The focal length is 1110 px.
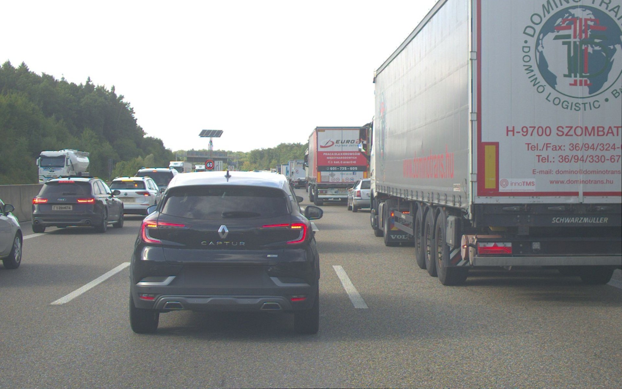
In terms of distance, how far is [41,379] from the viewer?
831cm

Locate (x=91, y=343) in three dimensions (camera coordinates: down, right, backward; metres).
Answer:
(1.38, -1.97, -10.07)

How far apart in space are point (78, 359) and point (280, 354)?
1721mm

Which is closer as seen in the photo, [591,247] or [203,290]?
[203,290]

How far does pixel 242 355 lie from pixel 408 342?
5.56ft

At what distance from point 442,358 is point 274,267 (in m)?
1.69

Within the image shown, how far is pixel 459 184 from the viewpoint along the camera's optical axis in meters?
12.6

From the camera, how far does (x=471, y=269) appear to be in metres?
14.9

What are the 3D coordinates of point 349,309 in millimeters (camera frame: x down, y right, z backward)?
(1356, 468, -12791)

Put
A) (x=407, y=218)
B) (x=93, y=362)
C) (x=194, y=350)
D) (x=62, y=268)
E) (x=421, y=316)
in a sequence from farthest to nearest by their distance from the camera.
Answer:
(x=407, y=218)
(x=62, y=268)
(x=421, y=316)
(x=194, y=350)
(x=93, y=362)

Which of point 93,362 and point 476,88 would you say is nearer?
point 93,362

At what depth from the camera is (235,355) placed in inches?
371

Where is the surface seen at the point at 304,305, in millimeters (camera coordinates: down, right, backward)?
(1031, -39, -9992)

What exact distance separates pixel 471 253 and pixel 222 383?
7.29m

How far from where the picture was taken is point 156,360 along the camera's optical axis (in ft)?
30.3

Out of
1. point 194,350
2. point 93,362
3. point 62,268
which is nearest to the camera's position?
point 93,362

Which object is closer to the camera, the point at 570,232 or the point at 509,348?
the point at 509,348

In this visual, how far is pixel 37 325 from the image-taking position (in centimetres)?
1127

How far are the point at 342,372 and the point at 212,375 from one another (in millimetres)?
1007

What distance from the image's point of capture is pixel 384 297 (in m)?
14.0

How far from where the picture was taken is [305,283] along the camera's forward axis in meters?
9.96

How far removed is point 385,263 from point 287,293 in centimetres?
981

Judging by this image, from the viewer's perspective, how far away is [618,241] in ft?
45.1
